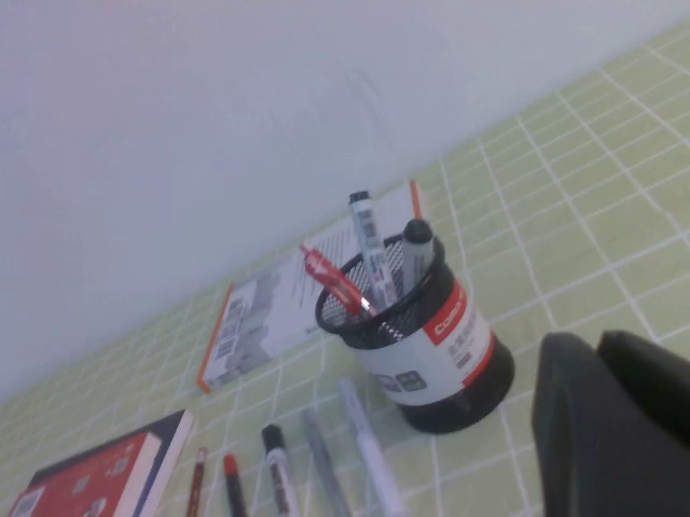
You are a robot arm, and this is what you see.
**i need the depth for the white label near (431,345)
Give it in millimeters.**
372 mm

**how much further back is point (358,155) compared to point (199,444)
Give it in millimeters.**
215 mm

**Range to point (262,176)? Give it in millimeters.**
808 mm

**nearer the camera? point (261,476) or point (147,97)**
point (261,476)

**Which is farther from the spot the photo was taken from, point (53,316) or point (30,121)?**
point (53,316)

